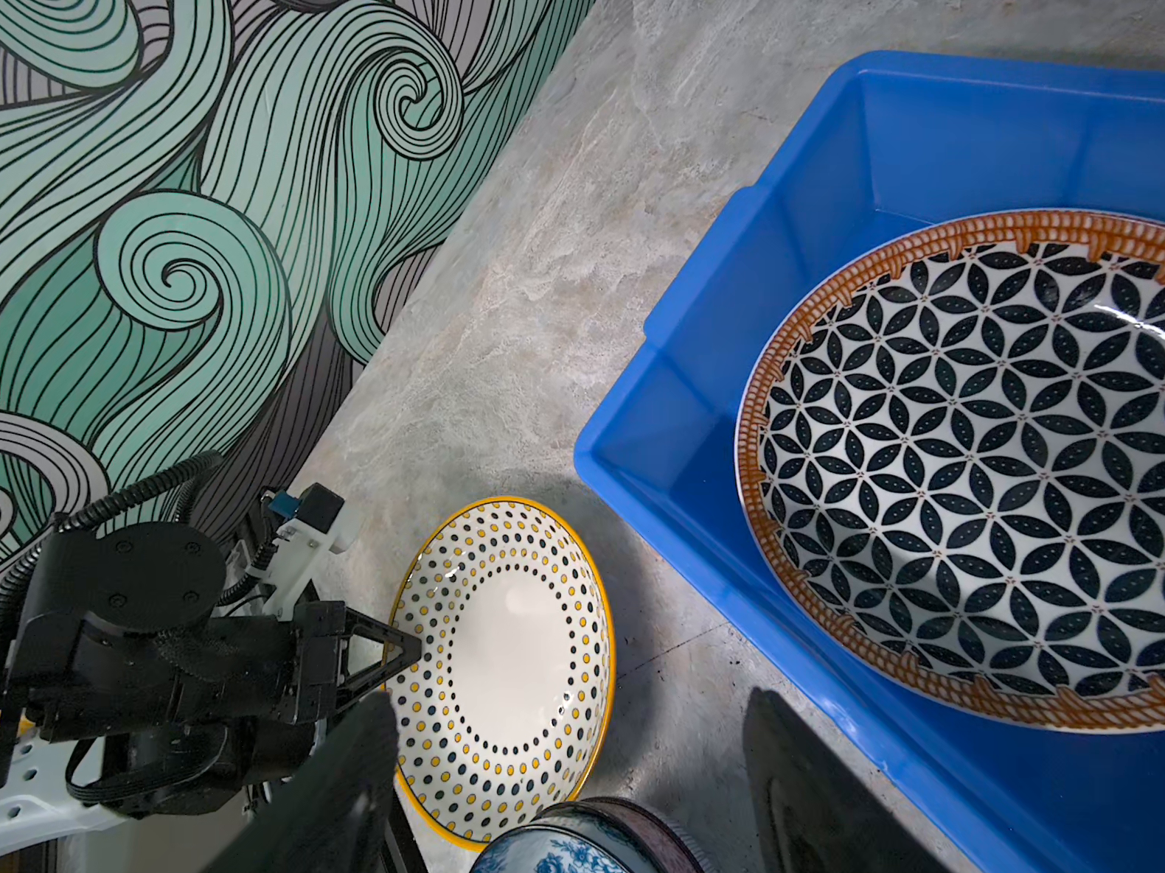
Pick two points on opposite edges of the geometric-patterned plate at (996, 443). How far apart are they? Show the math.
Real size ≈ 20.0 cm
Edges: (995, 214), (995, 717)
Apparent size = 717 - 214 = 503 px
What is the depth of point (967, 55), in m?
0.316
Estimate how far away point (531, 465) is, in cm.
41.2
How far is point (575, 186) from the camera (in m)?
0.488
